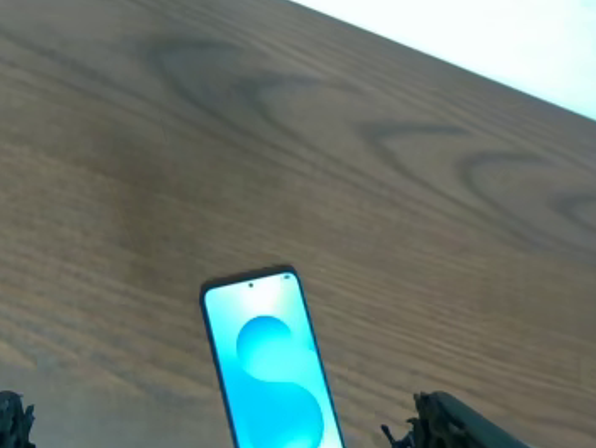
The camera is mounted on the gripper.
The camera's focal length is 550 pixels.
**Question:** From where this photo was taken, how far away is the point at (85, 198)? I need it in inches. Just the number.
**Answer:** 14.5

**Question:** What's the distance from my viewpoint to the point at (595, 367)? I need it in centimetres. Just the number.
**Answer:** 49.9

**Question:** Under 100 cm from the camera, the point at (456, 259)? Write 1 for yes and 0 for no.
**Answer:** 1

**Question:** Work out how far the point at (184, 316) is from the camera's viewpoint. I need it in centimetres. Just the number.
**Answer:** 37.3

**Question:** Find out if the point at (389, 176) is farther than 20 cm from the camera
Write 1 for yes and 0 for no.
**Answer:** 1

